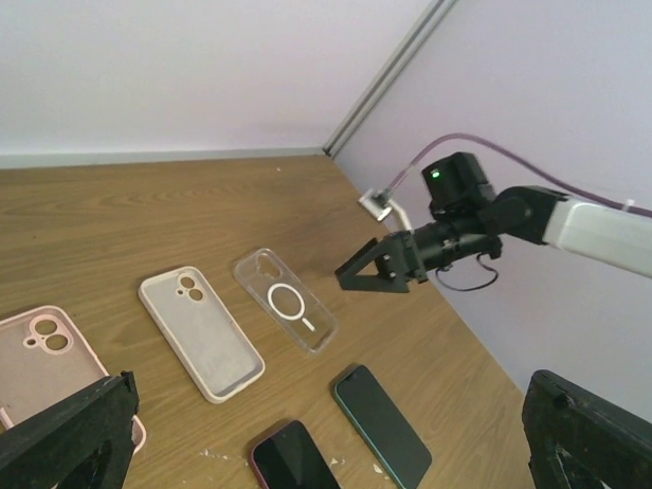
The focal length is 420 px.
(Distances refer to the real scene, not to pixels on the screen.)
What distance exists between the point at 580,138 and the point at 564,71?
10.9 cm

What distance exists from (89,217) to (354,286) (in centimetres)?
30.6

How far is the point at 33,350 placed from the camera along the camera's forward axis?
1.112ft

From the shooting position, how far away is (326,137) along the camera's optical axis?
894 mm

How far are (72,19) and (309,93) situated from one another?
400mm

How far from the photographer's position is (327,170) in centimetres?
84.0

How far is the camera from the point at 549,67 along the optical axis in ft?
2.19

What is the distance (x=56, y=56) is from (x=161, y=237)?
0.21 m

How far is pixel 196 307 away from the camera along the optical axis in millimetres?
458

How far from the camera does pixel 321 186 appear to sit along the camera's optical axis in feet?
2.58

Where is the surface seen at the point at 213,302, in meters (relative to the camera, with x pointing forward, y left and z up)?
(0.474, 0.129, -0.066)

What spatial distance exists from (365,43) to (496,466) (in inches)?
27.24

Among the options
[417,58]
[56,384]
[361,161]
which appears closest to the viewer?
[56,384]

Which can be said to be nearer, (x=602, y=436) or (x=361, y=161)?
(x=602, y=436)

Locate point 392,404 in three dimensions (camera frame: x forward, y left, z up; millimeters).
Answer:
(526, -84, -205)

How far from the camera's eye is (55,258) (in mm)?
403

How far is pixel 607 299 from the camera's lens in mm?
679

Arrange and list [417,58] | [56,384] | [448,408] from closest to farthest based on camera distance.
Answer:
[56,384], [448,408], [417,58]

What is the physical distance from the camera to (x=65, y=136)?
0.49 meters

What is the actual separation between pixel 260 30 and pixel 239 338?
39.3 cm

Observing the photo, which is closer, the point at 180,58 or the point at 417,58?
the point at 180,58

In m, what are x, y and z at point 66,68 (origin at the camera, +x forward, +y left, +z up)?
(0.423, 0.267, 0.181)

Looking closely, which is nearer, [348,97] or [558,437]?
[558,437]
